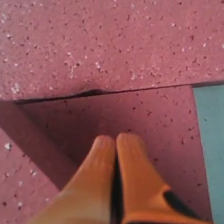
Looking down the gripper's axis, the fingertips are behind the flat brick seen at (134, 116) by 7 centimetres.
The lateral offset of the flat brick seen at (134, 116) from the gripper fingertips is 1 centimetre to the right.
